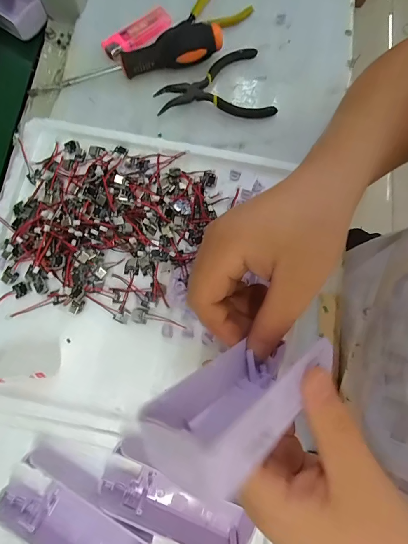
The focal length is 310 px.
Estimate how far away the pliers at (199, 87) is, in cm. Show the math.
Opposite edges: (156, 92), (254, 57)
Physical size across the view ≈ 10.7 cm
Size in the image = √((254 − 156)² + (92 − 57)²) = 104 px
Depth = focal length × physical size / size in the image = 310 × 10.7 / 104 = 31.9 cm
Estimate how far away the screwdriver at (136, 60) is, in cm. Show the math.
Opposite edges: (32, 96), (219, 22)
Physical size across the view ≈ 20.4 cm
Size in the image = √((219 − 32)² + (96 − 22)²) = 201 px
Depth = focal length × physical size / size in the image = 310 × 20.4 / 201 = 31.5 cm
